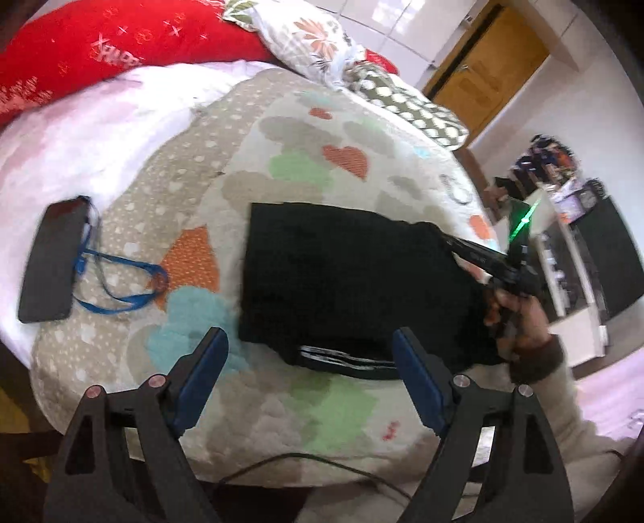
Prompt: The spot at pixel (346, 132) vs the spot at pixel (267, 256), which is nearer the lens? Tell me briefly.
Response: The spot at pixel (267, 256) is closer.

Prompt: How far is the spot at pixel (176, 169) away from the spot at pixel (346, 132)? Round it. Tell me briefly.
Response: Close to 13in.

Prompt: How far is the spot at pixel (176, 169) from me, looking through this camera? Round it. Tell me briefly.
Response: Approximately 10in.

